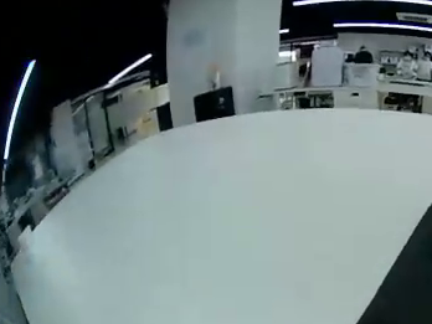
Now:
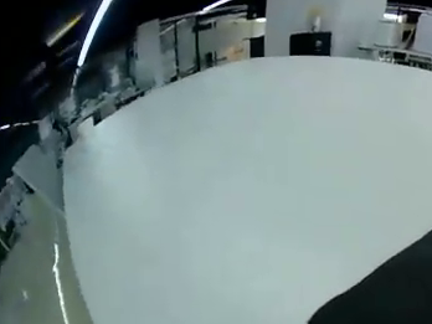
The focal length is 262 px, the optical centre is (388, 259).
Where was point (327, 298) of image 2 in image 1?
out of view
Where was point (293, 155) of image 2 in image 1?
[238, 245]
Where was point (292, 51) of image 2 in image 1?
[198, 115]
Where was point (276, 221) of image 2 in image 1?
[250, 318]
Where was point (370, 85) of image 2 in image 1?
[282, 142]
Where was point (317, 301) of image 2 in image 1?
out of view
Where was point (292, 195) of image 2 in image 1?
[253, 288]
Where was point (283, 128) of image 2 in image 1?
[218, 215]
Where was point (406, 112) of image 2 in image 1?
[323, 166]
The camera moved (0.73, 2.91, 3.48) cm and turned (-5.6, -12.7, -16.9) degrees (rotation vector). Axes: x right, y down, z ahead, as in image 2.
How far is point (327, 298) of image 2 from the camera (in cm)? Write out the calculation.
In image 1: out of view, so can't triangulate
Estimated depth ~ 15.0 cm
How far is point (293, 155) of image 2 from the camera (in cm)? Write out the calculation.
In image 1: (238, 245)
Lens distortion: too large to triangulate
Estimated depth ~ 25.4 cm
